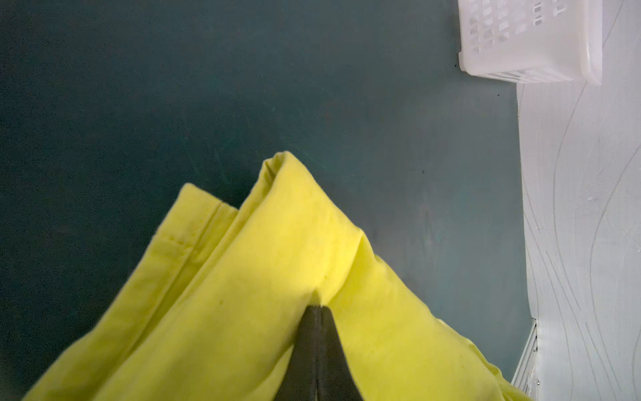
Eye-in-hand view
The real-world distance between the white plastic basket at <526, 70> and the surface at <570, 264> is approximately 19.1 inches.
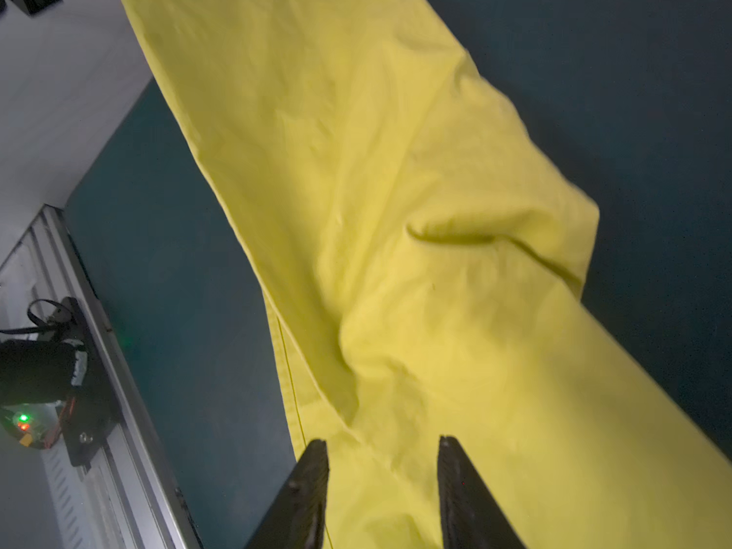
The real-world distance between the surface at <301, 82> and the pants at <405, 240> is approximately 7.3 inches.
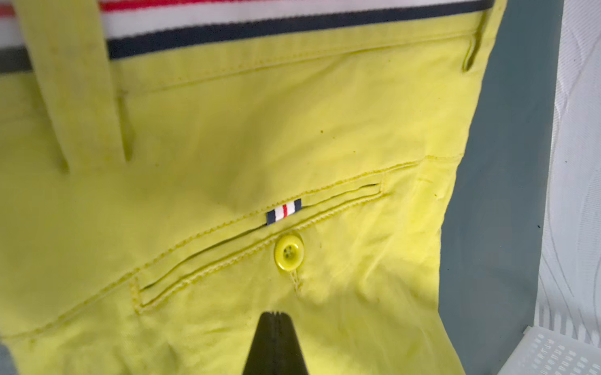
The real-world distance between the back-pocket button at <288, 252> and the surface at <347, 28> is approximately 3.8 inches.
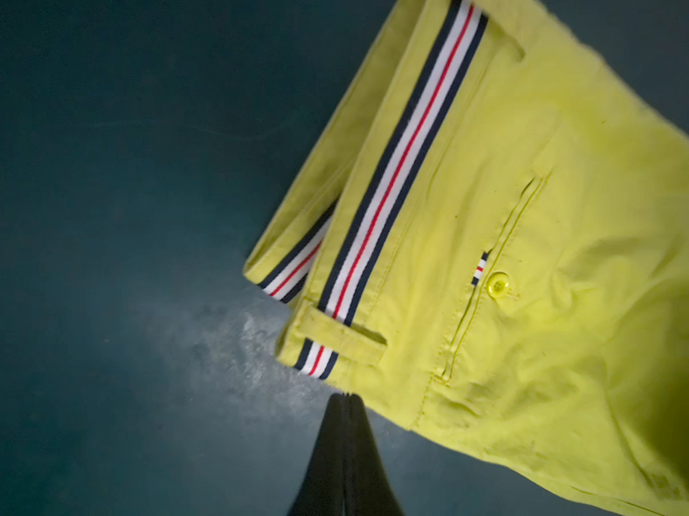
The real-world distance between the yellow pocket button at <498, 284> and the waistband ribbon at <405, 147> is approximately 3.9 inches.
